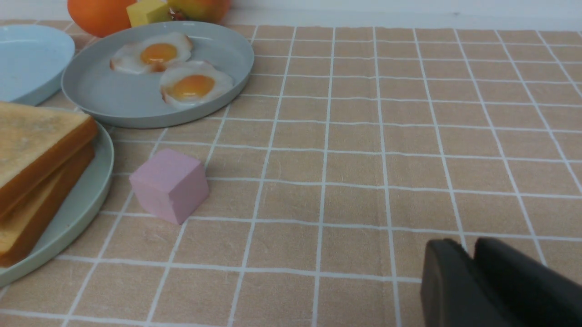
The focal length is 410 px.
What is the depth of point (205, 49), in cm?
46.6
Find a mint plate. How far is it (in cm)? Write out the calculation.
Position in the image: (86, 200)
Edge pixels: (25, 275), (113, 146)
Size in the image = √((113 − 25)² + (275 − 146)²) = 156 px
Actual size ≈ 10.7 cm
Distance = focal length × actual size ÷ size in the image = 410 × 10.7 ÷ 156 = 28.1 cm
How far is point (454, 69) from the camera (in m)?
0.44
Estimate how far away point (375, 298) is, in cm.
24.8
